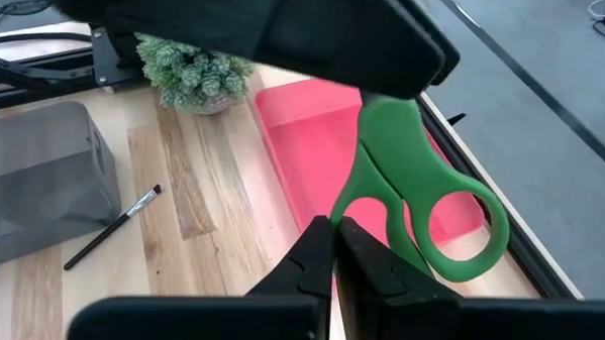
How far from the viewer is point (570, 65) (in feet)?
6.287

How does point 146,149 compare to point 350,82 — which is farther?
point 146,149

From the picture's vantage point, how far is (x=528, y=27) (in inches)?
82.54

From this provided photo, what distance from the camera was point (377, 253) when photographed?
7.7 centimetres

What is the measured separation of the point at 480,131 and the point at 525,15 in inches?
46.33

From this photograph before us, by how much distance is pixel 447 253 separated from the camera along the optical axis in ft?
1.271

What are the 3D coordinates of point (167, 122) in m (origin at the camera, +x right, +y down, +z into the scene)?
(-0.196, -0.069, 0.476)

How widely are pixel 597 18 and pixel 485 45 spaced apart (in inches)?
35.52

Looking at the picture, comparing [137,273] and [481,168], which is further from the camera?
[481,168]

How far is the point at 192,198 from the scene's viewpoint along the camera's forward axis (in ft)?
1.358

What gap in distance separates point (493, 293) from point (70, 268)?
47.5 centimetres

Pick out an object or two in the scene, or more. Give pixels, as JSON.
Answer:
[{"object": "blades", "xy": [355, 215]}]

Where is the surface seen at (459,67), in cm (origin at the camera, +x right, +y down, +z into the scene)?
(88.9, -58.4, 186.2)

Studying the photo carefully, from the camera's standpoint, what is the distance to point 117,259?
1.212 feet

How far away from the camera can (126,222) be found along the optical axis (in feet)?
1.291

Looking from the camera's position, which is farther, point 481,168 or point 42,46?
point 42,46

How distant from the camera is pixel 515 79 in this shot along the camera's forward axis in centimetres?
183.3

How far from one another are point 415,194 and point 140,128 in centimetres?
46.1
